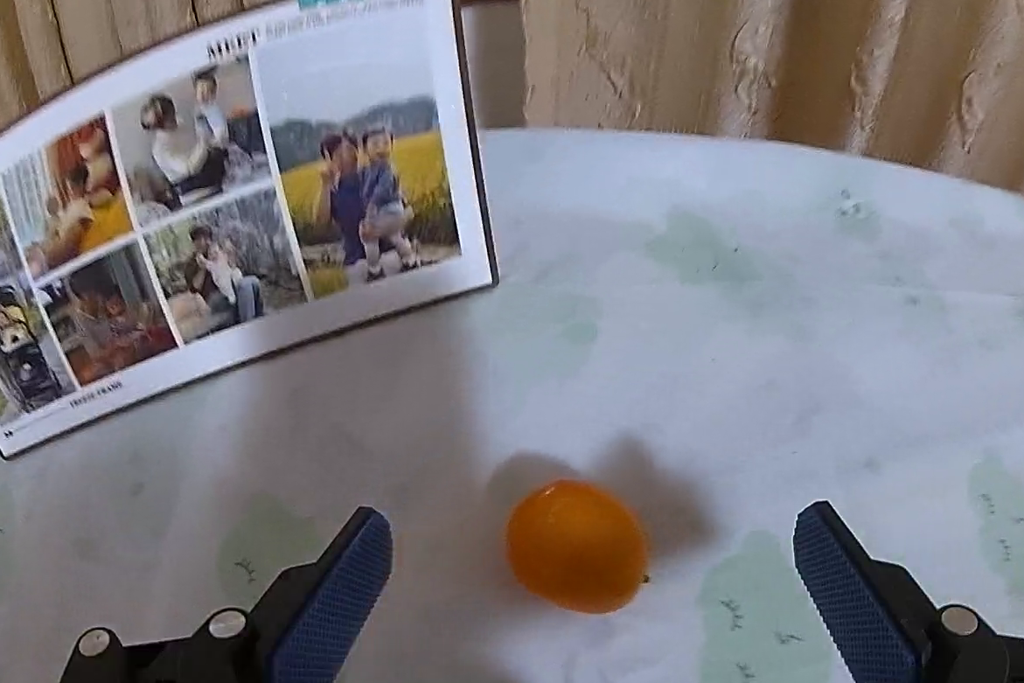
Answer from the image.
In the real world, how wide is the orange seen at (576, 547)? I need it in cm. 4.1
